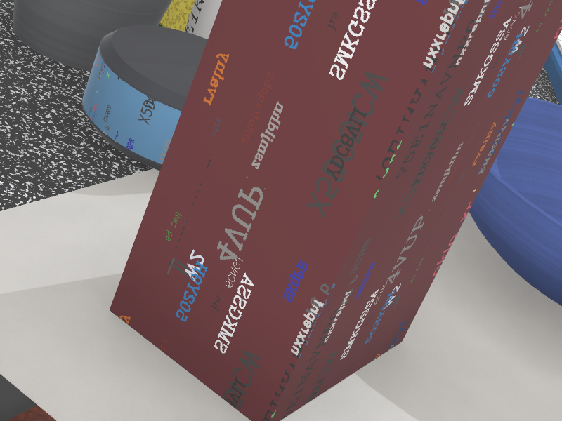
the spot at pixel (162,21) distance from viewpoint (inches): 23.7
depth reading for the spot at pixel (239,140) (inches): 12.7
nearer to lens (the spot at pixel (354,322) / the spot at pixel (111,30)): spot at pixel (354,322)
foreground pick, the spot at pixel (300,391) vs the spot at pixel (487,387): spot at pixel (300,391)
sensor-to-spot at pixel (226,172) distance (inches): 12.9
